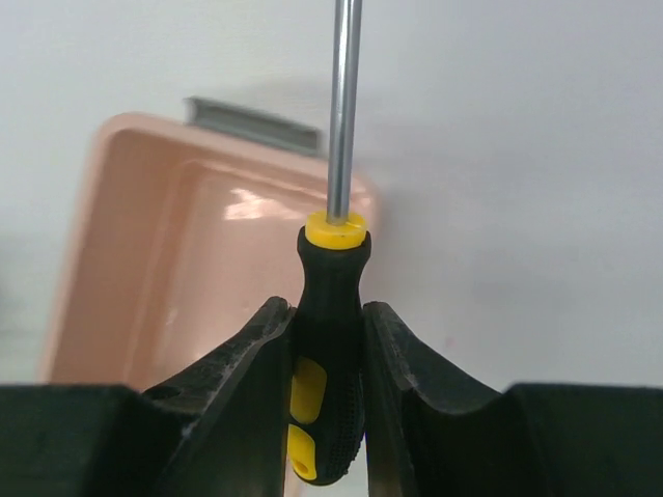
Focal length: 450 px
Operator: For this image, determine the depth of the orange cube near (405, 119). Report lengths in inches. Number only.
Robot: can't see any orange cube
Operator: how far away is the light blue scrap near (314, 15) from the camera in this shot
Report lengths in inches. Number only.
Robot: not in view
